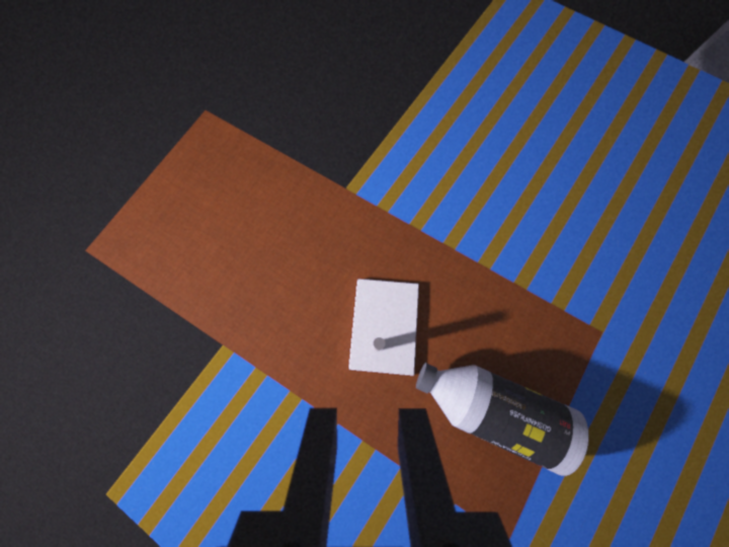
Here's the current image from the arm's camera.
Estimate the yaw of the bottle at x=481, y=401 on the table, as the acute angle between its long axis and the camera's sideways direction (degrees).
24
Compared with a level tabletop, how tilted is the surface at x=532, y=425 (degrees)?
1
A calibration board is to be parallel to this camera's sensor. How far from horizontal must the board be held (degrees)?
14
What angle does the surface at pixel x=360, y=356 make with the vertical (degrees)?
90
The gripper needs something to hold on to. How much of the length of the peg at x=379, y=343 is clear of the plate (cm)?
6.6
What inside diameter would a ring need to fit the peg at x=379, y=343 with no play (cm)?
1.3
